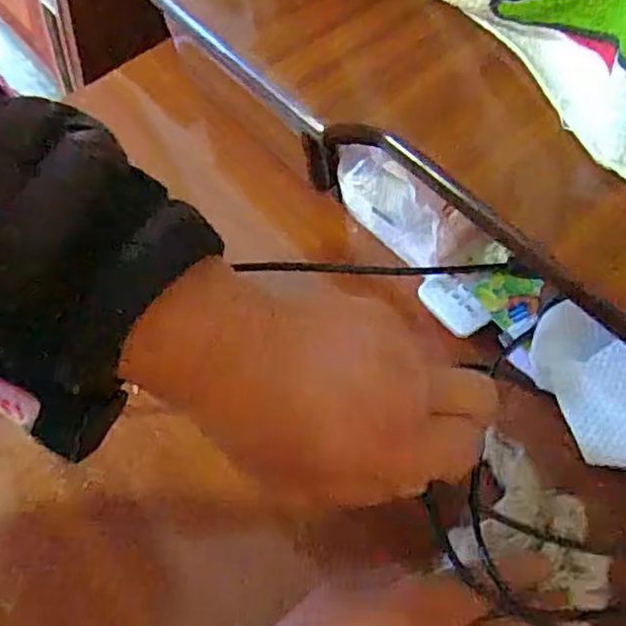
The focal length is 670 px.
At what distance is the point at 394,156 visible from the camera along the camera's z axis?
0.394 m

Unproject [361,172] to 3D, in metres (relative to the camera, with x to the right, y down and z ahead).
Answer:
(0.033, -0.094, 0.435)

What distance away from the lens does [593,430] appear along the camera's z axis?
366 mm

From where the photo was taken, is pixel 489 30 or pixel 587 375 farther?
pixel 489 30

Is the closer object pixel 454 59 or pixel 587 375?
pixel 587 375

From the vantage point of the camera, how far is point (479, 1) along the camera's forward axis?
15.56 inches

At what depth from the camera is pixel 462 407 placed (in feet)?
0.982

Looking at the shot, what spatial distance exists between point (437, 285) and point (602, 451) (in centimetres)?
13.6

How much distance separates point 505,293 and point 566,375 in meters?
0.067

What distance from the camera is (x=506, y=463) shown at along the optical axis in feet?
1.267

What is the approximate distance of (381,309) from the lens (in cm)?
32.6

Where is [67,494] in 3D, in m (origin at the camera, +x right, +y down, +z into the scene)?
(-0.139, 0.101, 0.431)

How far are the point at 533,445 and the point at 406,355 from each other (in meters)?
0.131

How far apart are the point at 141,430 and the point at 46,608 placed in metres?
0.098

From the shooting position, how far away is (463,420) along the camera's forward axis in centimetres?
29.8

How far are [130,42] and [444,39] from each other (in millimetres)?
397

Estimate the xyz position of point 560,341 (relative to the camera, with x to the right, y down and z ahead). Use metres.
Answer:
(0.142, 0.015, 0.374)

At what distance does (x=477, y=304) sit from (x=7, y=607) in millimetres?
305

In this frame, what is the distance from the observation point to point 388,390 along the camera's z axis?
0.284 meters

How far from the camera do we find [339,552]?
396mm
